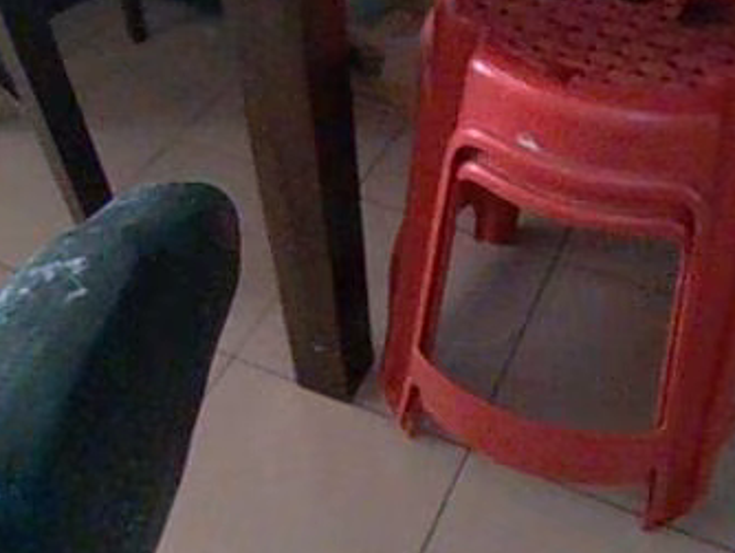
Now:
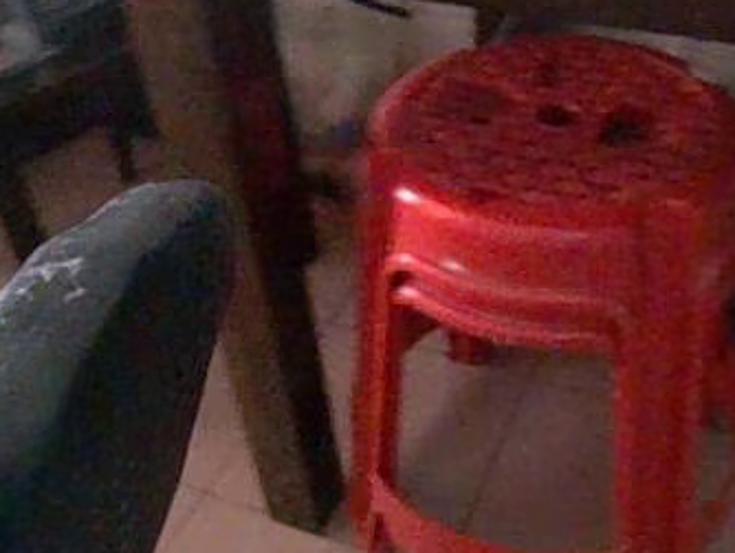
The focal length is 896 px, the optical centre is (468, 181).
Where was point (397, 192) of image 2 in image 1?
[469, 64]
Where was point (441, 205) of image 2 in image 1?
[518, 80]
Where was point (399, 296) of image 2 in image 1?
[464, 172]
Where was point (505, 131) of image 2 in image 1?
[580, 5]
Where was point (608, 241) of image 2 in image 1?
[692, 127]
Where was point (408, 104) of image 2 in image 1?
out of view
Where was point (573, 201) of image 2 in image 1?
[657, 84]
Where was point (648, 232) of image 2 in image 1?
[734, 120]
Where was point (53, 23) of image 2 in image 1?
out of view
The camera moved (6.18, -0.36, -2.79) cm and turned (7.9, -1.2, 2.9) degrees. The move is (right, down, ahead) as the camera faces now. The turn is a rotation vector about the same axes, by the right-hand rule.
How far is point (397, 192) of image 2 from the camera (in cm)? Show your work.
Match in image 1: (469, 64)
Lens distortion: small
Without the rotation = (469, 64) rotated by (-7.9, 1.2, -2.9) degrees = (485, 188)
Parallax in x = 485 - 397 = 88 px
Pixels from centre = 485 - 468 = 17 px
Depth = (focal length * move right - pixels from centre * move ahead) / parallax = (896 * 6.18 - 17 * (-2.79)) / 88 = (5537.28 - (-47.43)) / 88 = 5584.71 / 88 = 63.5 cm
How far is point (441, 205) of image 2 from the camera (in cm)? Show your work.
Match in image 1: (518, 80)
Lens distortion: small
Without the rotation = (518, 80) rotated by (-7.9, 1.2, -2.9) degrees = (534, 201)
Parallax in x = 534 - 441 = 93 px
Pixels from centre = 534 - 468 = 66 px
Depth = (focal length * move right - pixels from centre * move ahead) / parallax = (896 * 6.18 - 66 * (-2.79)) / 93 = (5537.28 - (-184.14)) / 93 = 5721.42 / 93 = 61.5 cm
